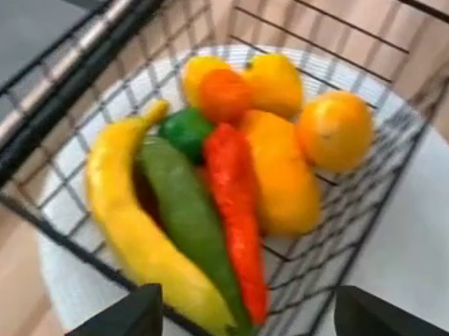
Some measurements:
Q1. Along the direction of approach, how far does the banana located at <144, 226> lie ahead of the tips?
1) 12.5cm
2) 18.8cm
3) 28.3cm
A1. 2)

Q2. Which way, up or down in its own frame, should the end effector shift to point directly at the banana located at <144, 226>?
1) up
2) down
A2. 2)

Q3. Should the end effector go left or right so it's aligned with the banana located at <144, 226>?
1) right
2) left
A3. 2)

